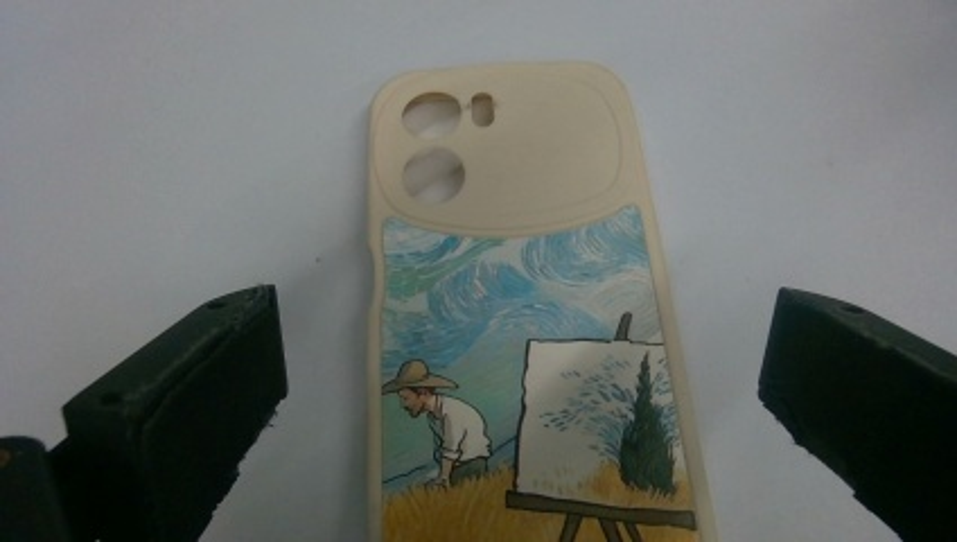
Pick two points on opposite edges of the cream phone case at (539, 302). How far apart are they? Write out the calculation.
Real size: about 8.3 cm
Edge pixels: (372, 306), (672, 300)
Apparent size = sqrt((672 - 372)^2 + (306 - 300)^2) = 300 px
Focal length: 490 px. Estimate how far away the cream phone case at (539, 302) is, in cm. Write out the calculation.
Distance from the camera = focal length * real size / apparent size = 490 * 8.3 / 300 = 13.6 cm
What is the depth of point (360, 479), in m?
0.128
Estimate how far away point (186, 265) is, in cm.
14.9
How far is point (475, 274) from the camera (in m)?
0.137
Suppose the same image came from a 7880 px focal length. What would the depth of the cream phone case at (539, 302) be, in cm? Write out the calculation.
Distance from the camera = focal length * real size / apparent size = 7880 * 8.3 / 300 = 218.0 cm
